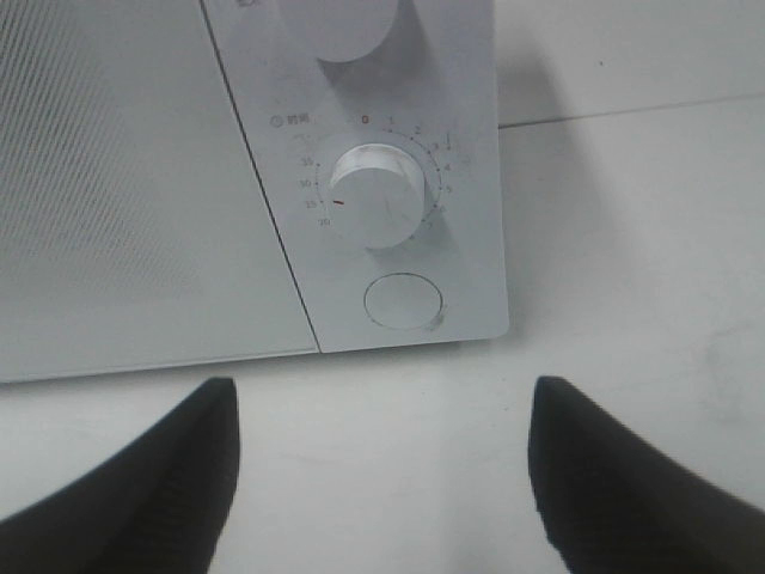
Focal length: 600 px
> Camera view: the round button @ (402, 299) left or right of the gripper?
Right
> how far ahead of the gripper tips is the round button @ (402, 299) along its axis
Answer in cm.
14.2 cm
